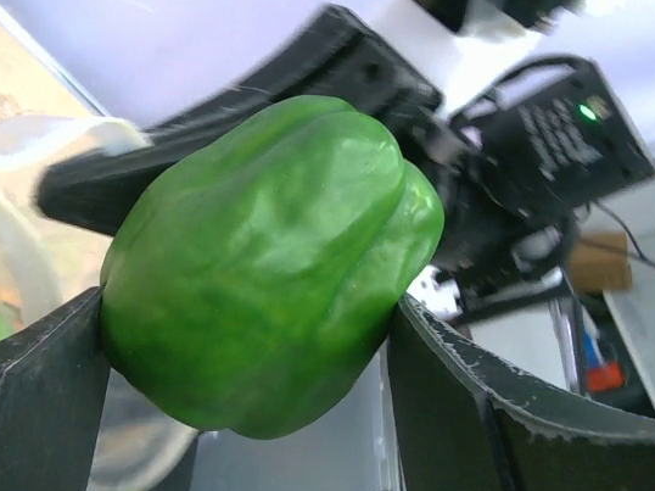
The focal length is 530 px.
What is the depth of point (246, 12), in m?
0.59
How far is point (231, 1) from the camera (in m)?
0.58
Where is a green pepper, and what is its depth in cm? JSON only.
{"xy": [273, 247], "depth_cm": 11.6}
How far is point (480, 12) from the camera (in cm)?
17.2
